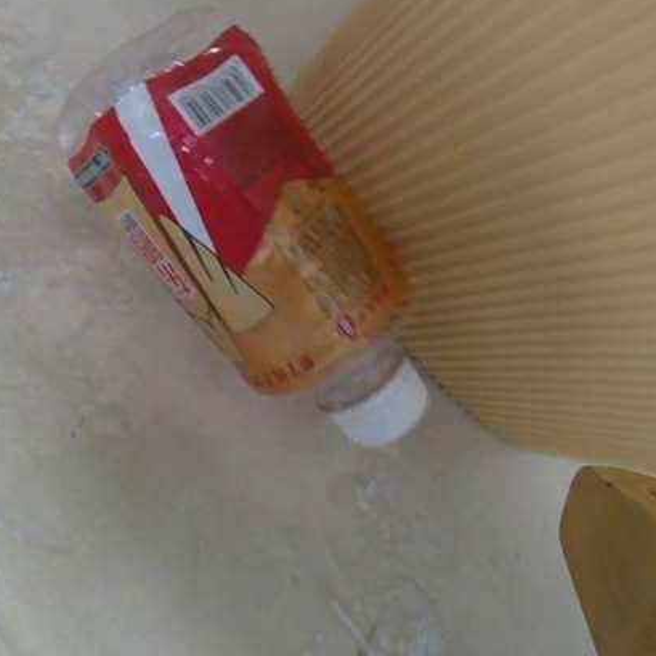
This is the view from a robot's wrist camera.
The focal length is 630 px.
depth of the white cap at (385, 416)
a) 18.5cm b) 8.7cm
a
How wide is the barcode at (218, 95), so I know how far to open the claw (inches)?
0.4in.
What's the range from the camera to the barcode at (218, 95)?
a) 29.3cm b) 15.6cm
b
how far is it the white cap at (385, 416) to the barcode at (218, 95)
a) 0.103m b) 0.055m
a
